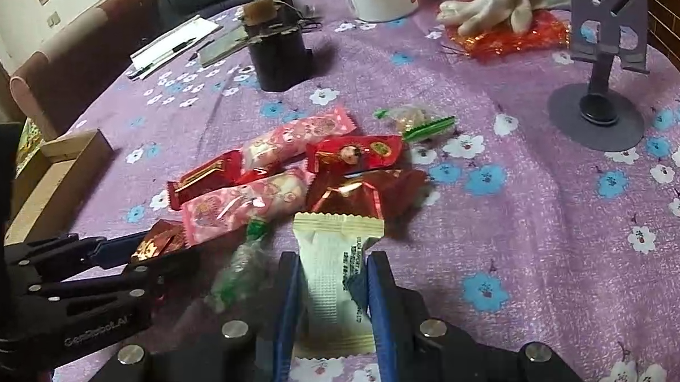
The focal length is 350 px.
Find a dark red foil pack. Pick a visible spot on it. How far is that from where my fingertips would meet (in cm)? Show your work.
Where the fingertips would meet: at (337, 266), depth ≈ 12.9 cm
Dark red foil pack: at (340, 156), depth ≈ 22.7 cm
Forward = object depth - fingertip depth = 22.7 - 12.9 = 9.8 cm
Right of the fingertips ≈ 0.3 cm
Down from the fingertips ≈ -4.6 cm
Total distance = sqrt(forward^2 + right^2 + down^2) = sqrt(9.8^2 + 0.3^2 + (-4.6)^2) = 10.8 cm
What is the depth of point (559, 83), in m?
0.24
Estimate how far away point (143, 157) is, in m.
0.34
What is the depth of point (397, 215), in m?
0.20
